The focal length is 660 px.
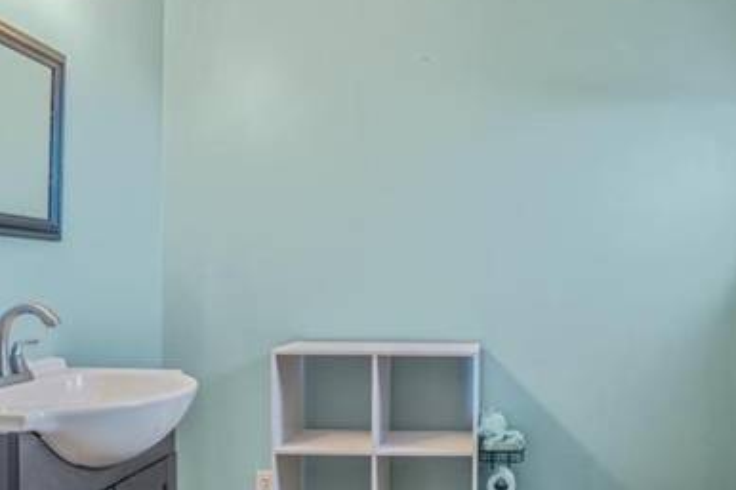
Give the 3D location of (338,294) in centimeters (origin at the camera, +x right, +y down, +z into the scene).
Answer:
(-9, 18, 243)

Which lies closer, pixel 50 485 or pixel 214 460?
pixel 50 485

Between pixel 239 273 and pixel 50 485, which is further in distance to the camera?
pixel 239 273

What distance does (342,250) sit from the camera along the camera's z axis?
244 centimetres

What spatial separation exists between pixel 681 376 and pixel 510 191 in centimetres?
92

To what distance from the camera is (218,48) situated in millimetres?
2575

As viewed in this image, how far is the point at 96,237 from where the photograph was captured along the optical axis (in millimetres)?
2246

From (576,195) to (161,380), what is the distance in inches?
56.8

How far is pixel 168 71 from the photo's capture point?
261 centimetres

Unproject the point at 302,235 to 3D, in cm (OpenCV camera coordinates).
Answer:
(-21, -3, 247)

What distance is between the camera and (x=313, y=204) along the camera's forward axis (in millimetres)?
2469

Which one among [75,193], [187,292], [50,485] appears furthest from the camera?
[187,292]

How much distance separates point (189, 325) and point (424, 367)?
0.85 metres

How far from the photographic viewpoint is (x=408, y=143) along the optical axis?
2410mm

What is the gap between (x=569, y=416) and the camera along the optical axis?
7.34ft

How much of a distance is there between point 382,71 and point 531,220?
750 mm

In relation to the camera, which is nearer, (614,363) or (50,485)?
(50,485)

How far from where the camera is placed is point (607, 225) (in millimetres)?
2248

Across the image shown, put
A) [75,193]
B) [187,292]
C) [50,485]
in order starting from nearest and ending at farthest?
[50,485] < [75,193] < [187,292]

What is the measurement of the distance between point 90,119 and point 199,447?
3.81 ft

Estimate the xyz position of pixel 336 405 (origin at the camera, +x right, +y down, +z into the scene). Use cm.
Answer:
(-10, 58, 240)

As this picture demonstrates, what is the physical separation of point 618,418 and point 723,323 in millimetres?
516

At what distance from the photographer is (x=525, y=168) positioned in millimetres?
2320
